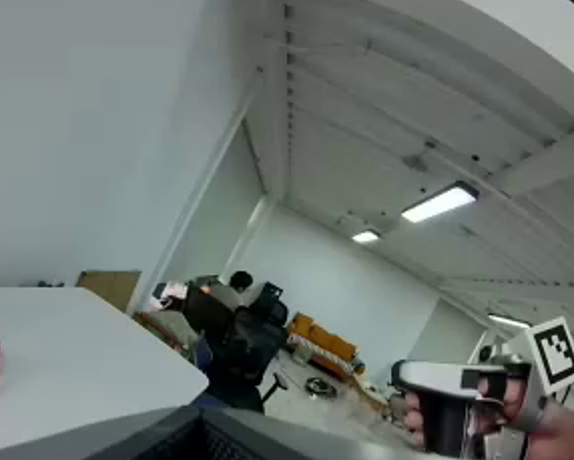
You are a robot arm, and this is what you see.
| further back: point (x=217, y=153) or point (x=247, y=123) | point (x=247, y=123) |
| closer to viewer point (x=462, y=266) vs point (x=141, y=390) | point (x=141, y=390) |
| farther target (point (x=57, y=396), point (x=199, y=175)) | point (x=199, y=175) |
